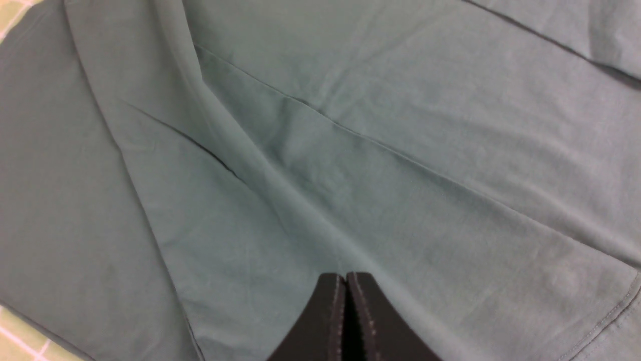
- the point at column 390, row 141 depth (from camera) (cm): 32.2
- the point at column 567, row 120 depth (from camera) (cm): 30.5
- the point at column 174, row 261 depth (from camera) (cm): 30.9
- the point at column 230, row 160 depth (from camera) (cm): 33.1
- the point at column 366, row 136 depth (from camera) (cm): 32.7
- the point at column 13, row 112 depth (from camera) (cm): 39.8
